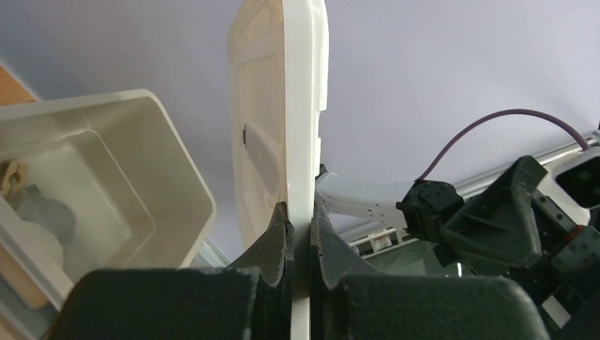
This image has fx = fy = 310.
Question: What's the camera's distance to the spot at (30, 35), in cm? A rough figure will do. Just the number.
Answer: 43

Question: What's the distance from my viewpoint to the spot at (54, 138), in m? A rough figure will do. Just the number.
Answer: 0.40

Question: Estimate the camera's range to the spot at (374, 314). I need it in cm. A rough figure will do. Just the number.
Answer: 3

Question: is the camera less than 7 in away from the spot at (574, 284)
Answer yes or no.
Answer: No.

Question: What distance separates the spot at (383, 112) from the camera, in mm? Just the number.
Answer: 592

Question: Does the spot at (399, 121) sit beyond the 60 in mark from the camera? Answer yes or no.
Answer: No.

